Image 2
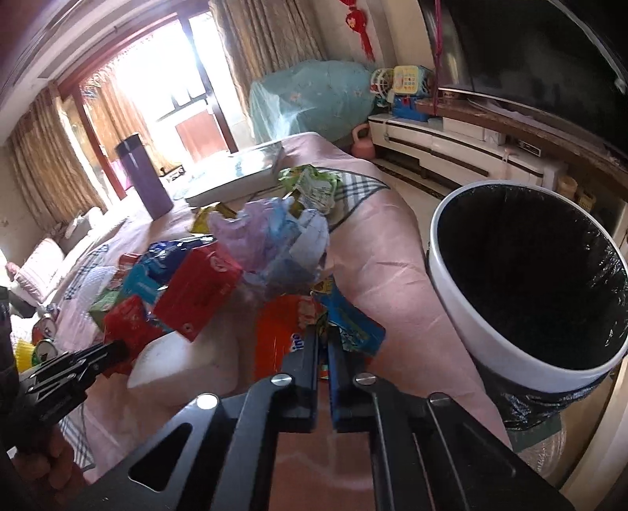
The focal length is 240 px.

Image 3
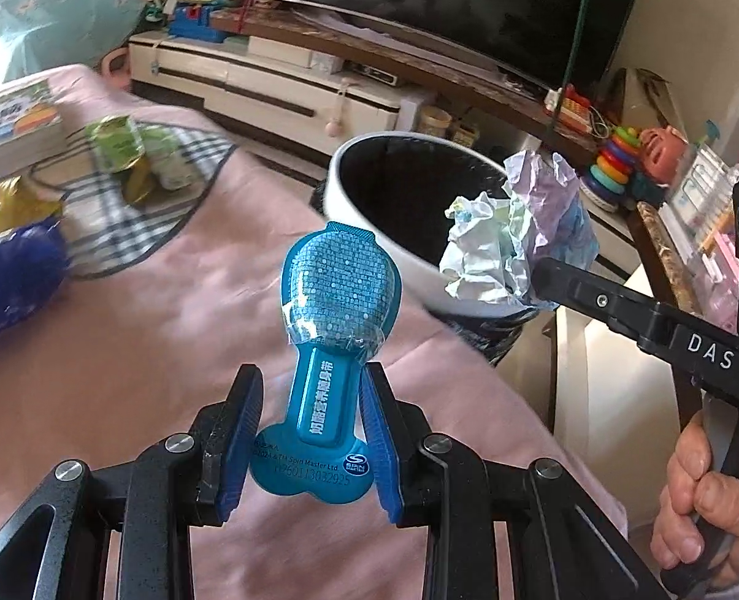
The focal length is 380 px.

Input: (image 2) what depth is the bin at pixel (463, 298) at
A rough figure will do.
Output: 113 mm.
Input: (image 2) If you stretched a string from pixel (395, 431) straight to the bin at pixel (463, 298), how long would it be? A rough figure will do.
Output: 88 mm.
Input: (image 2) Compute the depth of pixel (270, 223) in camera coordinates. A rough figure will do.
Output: 154 mm.
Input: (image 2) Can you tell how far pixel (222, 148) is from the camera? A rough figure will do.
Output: 2999 mm.
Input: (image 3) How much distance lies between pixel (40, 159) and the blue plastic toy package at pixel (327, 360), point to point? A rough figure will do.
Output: 320 mm.
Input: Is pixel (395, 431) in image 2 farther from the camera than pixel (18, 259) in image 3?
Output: No.
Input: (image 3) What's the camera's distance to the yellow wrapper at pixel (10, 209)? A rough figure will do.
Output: 144 mm.
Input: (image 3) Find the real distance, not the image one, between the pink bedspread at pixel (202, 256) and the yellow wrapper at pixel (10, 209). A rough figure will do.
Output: 132 mm.
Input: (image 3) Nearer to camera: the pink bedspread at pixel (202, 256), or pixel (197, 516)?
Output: Pixel (197, 516).
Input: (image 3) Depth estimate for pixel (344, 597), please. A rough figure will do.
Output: 119 mm.
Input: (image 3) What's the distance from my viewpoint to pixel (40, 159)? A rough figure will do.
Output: 219 mm.
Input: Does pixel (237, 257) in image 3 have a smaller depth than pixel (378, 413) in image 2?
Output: No.
